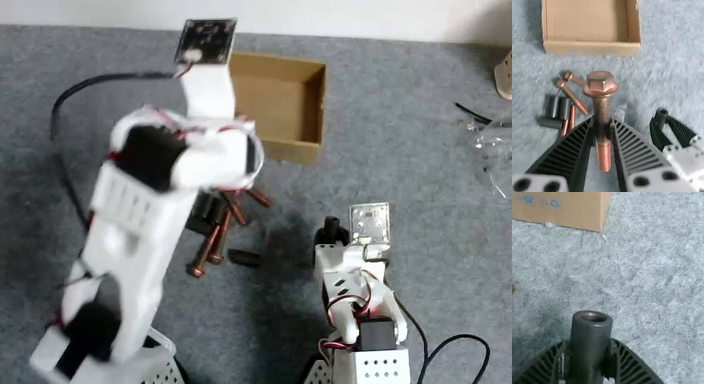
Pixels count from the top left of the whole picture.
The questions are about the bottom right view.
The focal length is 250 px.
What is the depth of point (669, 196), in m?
0.24
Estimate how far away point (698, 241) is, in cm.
21.5
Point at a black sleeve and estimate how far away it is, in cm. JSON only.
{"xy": [589, 343], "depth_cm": 11.4}
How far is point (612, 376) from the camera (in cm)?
11.7
